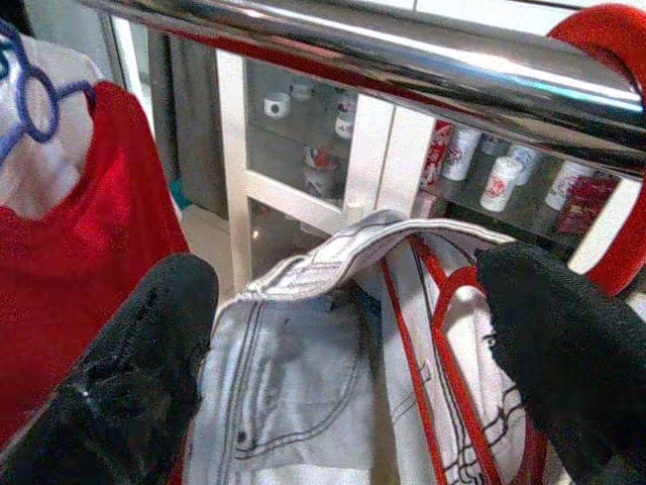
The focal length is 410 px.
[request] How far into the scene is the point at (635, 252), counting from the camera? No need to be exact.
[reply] 9 cm
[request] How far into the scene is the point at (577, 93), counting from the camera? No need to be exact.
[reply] 8 cm
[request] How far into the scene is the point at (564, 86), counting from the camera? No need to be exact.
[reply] 8 cm
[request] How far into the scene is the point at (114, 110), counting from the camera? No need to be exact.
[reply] 32 cm
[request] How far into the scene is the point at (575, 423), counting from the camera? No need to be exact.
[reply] 7 cm
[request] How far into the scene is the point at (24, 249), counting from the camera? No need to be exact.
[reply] 23 cm
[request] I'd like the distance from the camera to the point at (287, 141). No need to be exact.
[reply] 89 cm
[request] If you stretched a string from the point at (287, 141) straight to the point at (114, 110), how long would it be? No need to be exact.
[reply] 59 cm
